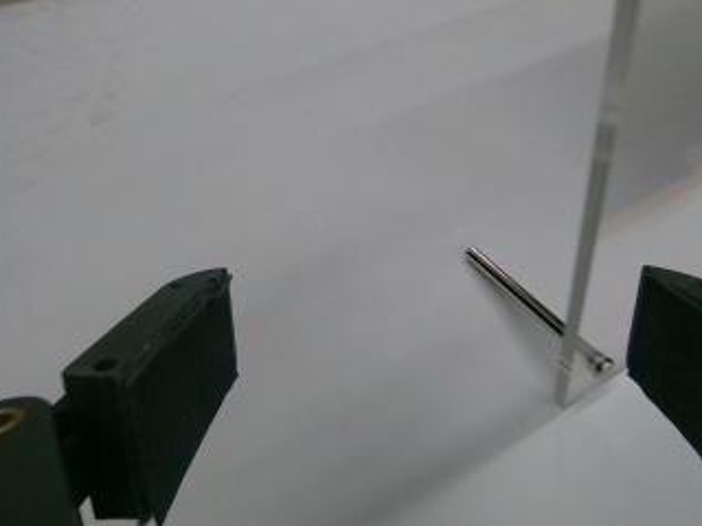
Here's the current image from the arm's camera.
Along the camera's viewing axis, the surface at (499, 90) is 262 millimeters out.
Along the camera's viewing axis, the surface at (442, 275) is 191 millimeters out.
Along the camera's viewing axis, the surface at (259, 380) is 170 millimeters out.
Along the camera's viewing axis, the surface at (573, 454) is 146 millimeters out.
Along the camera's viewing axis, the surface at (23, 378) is 179 millimeters out.
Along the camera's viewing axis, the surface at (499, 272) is 185 millimeters out.
